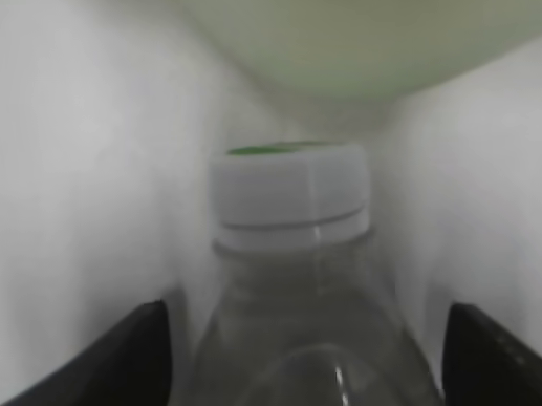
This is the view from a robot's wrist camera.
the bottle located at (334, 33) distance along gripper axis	3.5 cm
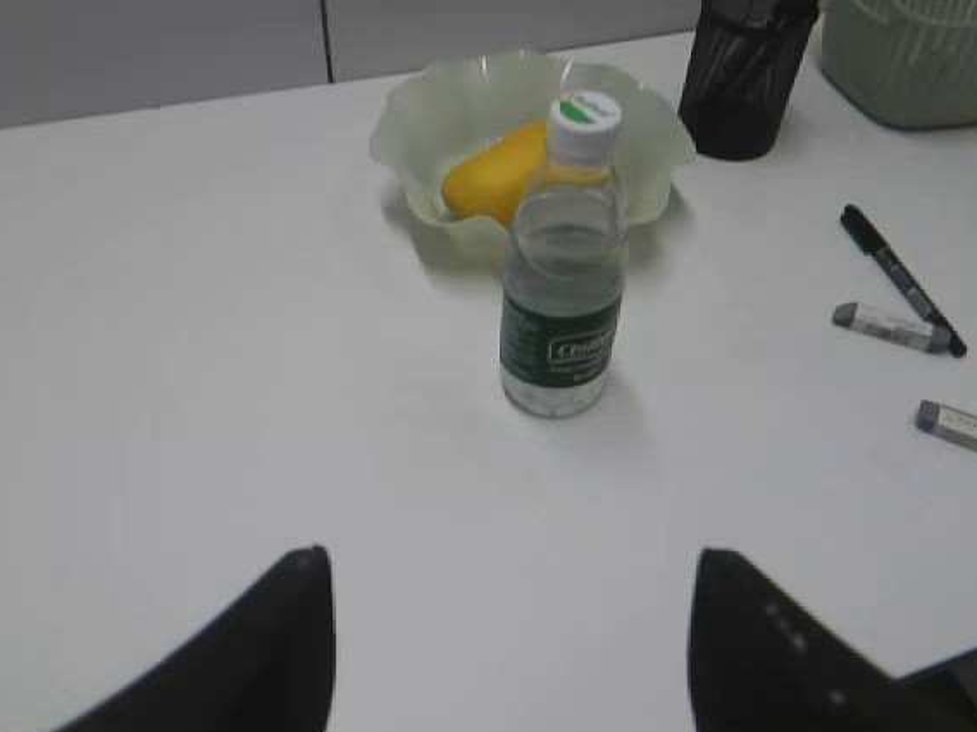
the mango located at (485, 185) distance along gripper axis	44.6 cm
